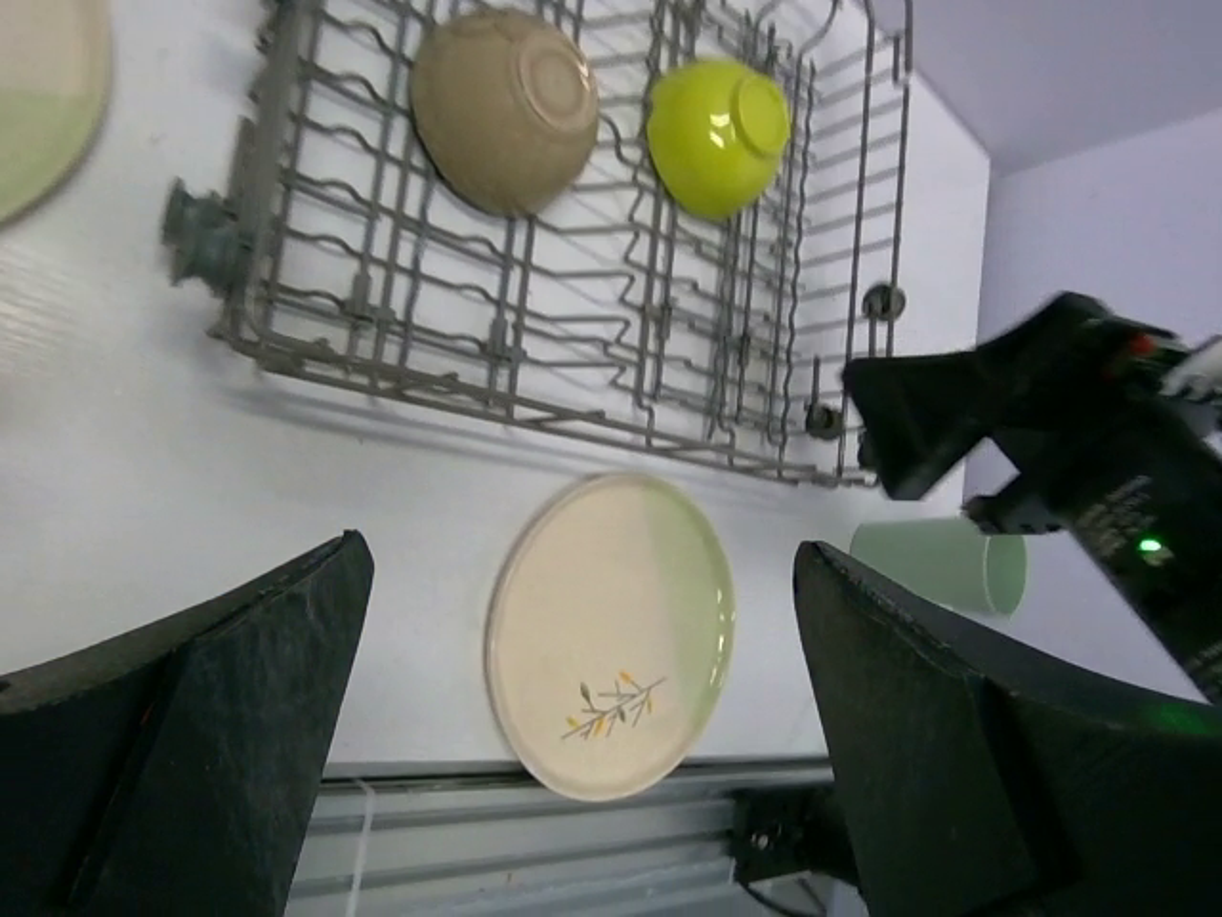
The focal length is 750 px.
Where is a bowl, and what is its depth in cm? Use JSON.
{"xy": [503, 90], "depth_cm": 37.8}
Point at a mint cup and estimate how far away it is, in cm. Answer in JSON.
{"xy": [961, 568], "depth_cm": 59.8}
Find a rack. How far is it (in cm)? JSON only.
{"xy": [617, 319], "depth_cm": 49.6}
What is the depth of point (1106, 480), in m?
0.27
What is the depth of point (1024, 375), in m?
0.26
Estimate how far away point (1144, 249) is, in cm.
79.6
